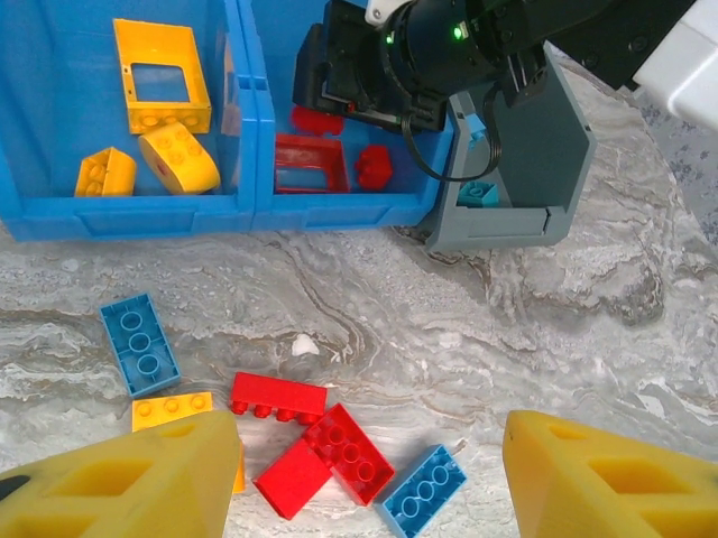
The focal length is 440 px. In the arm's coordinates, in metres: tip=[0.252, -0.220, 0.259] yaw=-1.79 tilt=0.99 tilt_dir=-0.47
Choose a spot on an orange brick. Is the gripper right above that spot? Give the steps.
Orange brick: at (169, 409)
Spot straight below the gripper: (240, 482)
Offset right in the image ~ -0.052 m
Offset up in the image ~ 0.041 m
Image right, in the arm's axes = (cos(yaw), sin(yaw)) = (cos(-1.79), sin(-1.79)) = (-0.217, -0.976)
Image up, in the arm's axes = (-sin(yaw), cos(yaw)) = (0.976, -0.217)
Move = offset right * image right + offset up * image up = -0.052 * (-0.217, -0.976) + 0.041 * (0.976, -0.217) = (0.051, 0.042) m
Target = tip + move = (0.252, -0.220) + (0.051, 0.042) = (0.303, -0.178) m
Distance to move = sqrt(0.051**2 + 0.042**2) = 0.066 m
Lined up (within 0.02 m)? 0.066 >= 0.02, so no
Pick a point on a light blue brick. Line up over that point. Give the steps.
Light blue brick: at (421, 491)
Spot straight below the gripper: (240, 482)
Offset right in the image ~ 0.126 m
Offset up in the image ~ -0.004 m
Image right, in the arm's axes = (cos(yaw), sin(yaw)) = (cos(-1.79), sin(-1.79)) = (-0.217, -0.976)
Image up, in the arm's axes = (-sin(yaw), cos(yaw)) = (0.976, -0.217)
Move = offset right * image right + offset up * image up = 0.126 * (-0.217, -0.976) + (-0.004) * (0.976, -0.217) = (-0.031, -0.122) m
Target = tip + move = (0.252, -0.220) + (-0.031, -0.122) = (0.221, -0.342) m
Distance to move = sqrt((-0.031)**2 + (-0.122)**2) = 0.126 m
Already lined up (within 0.02 m)? 0.126 >= 0.02, so no
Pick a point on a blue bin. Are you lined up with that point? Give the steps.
Blue bin: at (122, 214)
Spot straight below the gripper: (240, 482)
Offset right in the image ~ -0.104 m
Offset up in the image ~ 0.155 m
Image right, in the arm's axes = (cos(yaw), sin(yaw)) = (cos(-1.79), sin(-1.79)) = (-0.217, -0.976)
Image up, in the arm's axes = (-sin(yaw), cos(yaw)) = (0.976, -0.217)
Move = offset right * image right + offset up * image up = -0.104 * (-0.217, -0.976) + 0.155 * (0.976, -0.217) = (0.174, 0.068) m
Target = tip + move = (0.252, -0.220) + (0.174, 0.068) = (0.426, -0.152) m
Distance to move = sqrt(0.174**2 + 0.068**2) = 0.187 m
Lined up (within 0.02 m)? 0.187 >= 0.02, so no
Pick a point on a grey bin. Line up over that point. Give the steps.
Grey bin: at (539, 156)
Spot straight below the gripper: (240, 482)
Offset right in the image ~ 0.250 m
Offset up in the image ~ 0.306 m
Image right, in the arm's axes = (cos(yaw), sin(yaw)) = (cos(-1.79), sin(-1.79)) = (-0.217, -0.976)
Image up, in the arm's axes = (-sin(yaw), cos(yaw)) = (0.976, -0.217)
Move = offset right * image right + offset up * image up = 0.250 * (-0.217, -0.976) + 0.306 * (0.976, -0.217) = (0.244, -0.310) m
Target = tip + move = (0.252, -0.220) + (0.244, -0.310) = (0.496, -0.530) m
Distance to move = sqrt(0.244**2 + (-0.310)**2) = 0.395 m
Already lined up (within 0.02 m)? 0.395 >= 0.02, so no
